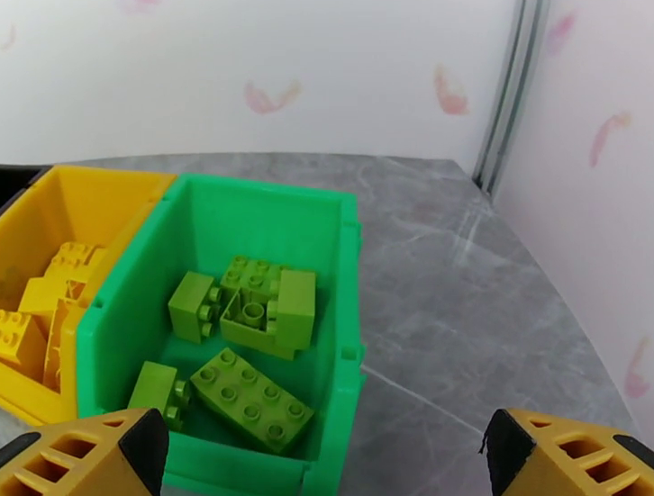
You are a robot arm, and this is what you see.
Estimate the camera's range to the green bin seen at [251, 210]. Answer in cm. Approximately 24.4 cm.
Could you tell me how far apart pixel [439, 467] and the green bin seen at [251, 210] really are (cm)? Estimated: 19.7 cm.
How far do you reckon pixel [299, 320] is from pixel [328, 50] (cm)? roughly 33.0 cm
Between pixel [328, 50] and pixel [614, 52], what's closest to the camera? The nearer one is pixel [614, 52].
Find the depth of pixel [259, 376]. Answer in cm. It's roughly 19.3 cm from the lens.
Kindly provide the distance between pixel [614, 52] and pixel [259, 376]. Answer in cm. That's roughly 44.0 cm.
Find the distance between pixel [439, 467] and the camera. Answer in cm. I'd estimate 18.0 cm.
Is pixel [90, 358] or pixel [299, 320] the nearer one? Pixel [90, 358] is closest.
